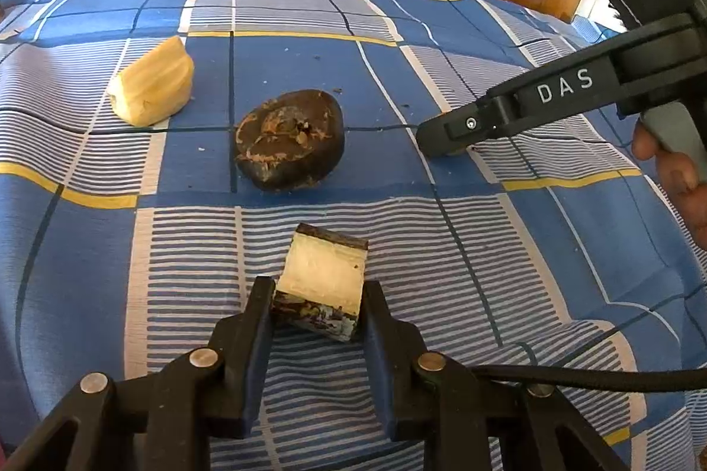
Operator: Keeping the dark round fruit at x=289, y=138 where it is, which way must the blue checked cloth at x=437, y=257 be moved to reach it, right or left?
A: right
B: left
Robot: B: left
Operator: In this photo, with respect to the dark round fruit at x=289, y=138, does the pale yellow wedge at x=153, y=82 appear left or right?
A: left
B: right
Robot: A: left
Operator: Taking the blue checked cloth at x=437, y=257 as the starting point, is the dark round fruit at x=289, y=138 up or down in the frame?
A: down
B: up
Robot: B: up
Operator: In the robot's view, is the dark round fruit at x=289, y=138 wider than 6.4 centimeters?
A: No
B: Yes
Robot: A: No
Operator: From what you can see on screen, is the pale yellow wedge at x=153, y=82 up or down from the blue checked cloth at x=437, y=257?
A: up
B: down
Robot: A: up
